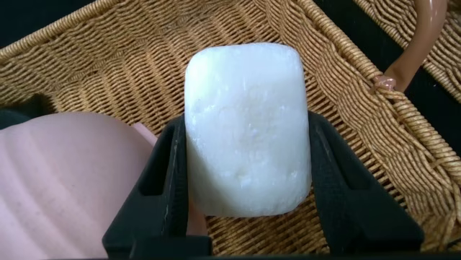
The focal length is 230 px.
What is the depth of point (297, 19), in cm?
19.8
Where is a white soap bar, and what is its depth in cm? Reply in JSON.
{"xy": [247, 130], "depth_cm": 11.1}
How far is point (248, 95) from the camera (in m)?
0.112
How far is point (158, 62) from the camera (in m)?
0.261
